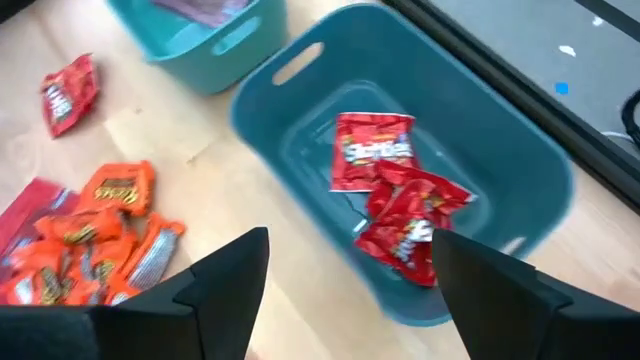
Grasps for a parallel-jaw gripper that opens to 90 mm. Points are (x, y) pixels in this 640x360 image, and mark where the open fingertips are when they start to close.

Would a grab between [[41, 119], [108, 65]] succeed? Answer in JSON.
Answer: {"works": true}

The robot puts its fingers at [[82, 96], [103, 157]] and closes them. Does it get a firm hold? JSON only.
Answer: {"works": false, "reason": "finger_hits_object"}

